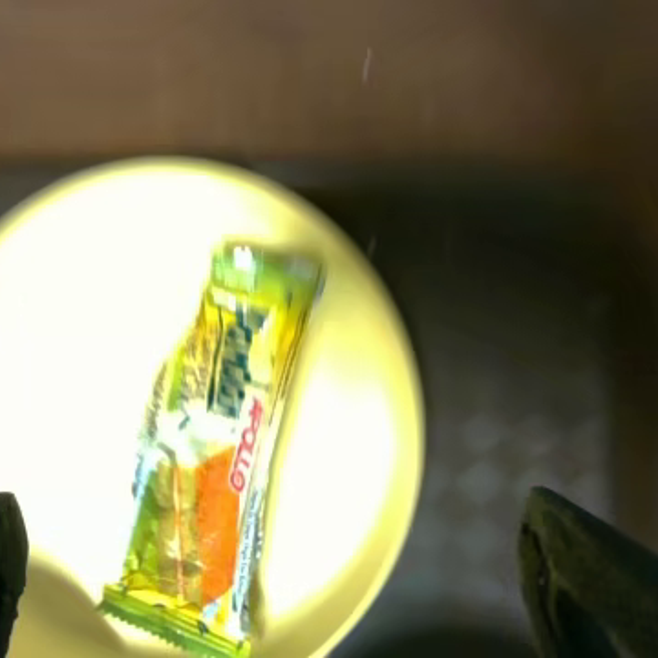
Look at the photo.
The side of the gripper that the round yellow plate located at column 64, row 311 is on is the left.
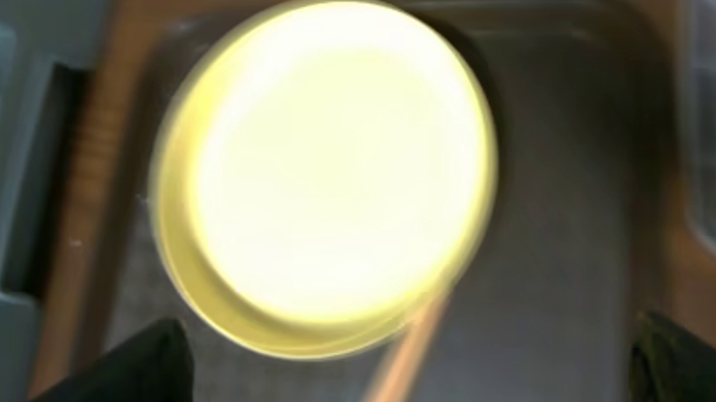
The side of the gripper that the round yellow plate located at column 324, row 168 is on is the left.
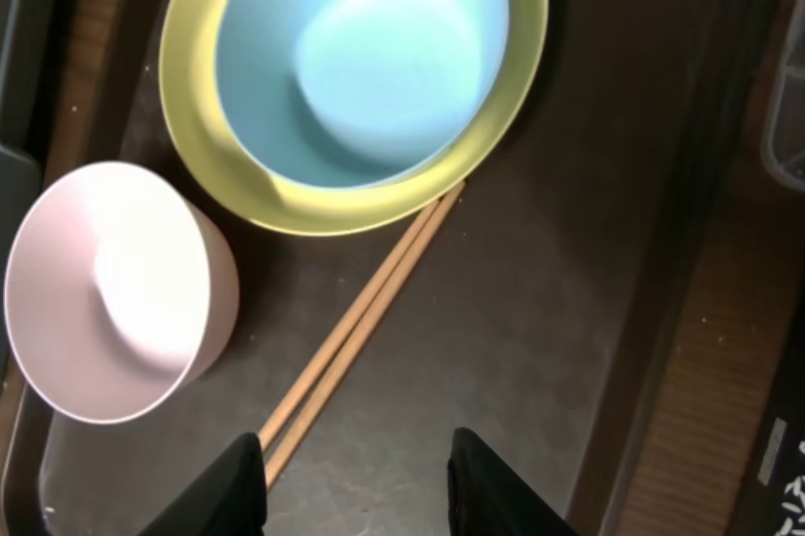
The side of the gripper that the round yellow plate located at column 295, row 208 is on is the left.
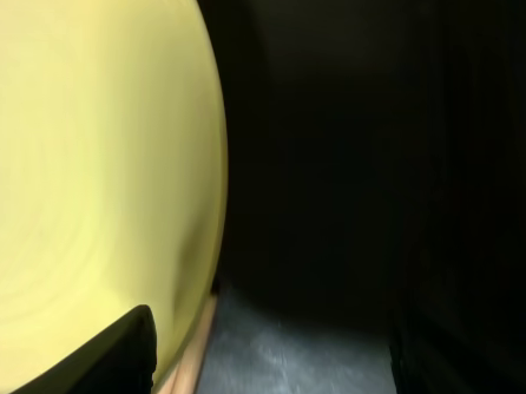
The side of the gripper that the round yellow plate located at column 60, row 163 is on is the left.
